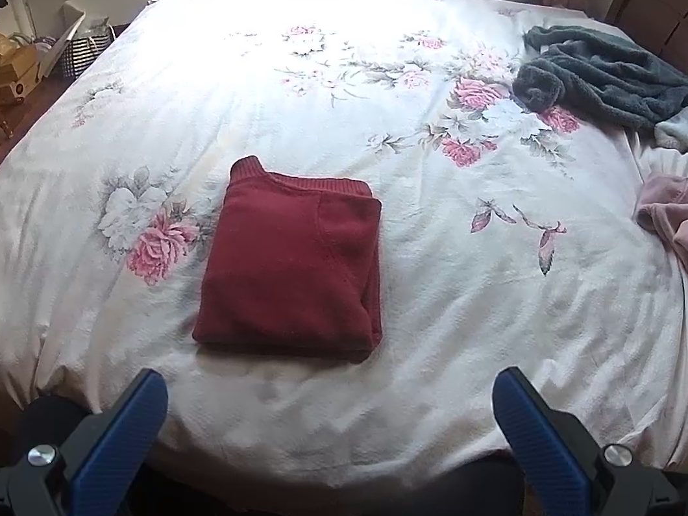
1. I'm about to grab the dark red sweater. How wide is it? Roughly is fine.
Around 238 mm.
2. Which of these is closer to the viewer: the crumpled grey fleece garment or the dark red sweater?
The dark red sweater.
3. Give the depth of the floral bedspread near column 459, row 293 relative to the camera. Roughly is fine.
Around 547 mm.
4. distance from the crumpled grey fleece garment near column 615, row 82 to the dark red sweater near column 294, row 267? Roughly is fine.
Around 978 mm.
